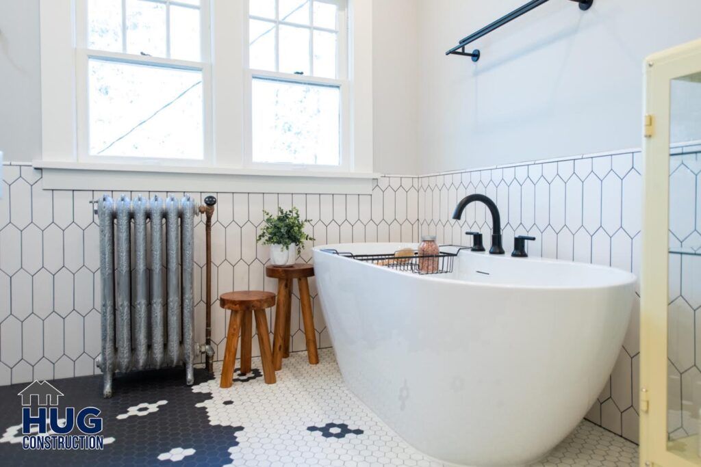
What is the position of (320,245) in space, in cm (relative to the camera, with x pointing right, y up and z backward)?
(-17, -7, -271)

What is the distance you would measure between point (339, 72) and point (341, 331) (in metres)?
1.59

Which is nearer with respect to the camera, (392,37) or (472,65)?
(472,65)

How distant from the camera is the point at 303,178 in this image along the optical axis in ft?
8.64

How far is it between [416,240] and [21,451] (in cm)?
214

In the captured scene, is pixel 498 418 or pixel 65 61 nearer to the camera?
pixel 498 418

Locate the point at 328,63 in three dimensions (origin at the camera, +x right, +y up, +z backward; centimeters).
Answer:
(-13, 101, -281)

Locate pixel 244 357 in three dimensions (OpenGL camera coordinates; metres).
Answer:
(-0.51, -0.60, -2.30)

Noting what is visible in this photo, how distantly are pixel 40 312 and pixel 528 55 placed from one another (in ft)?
8.03

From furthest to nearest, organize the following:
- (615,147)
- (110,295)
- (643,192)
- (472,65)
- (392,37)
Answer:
1. (392,37)
2. (472,65)
3. (110,295)
4. (615,147)
5. (643,192)

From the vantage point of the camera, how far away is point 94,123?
7.57ft

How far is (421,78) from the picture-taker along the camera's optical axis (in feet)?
9.50

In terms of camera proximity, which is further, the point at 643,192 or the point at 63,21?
the point at 63,21

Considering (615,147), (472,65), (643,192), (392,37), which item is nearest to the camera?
(643,192)

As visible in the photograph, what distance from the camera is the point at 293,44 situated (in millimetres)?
2717

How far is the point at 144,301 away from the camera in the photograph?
6.70 feet

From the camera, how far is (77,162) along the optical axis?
86.1 inches

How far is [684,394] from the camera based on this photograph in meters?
1.18

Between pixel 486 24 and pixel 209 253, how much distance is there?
1.73m

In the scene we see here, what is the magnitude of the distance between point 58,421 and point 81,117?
135 centimetres

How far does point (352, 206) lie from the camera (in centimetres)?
277

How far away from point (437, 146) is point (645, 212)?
1611mm

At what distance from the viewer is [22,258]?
7.01 feet
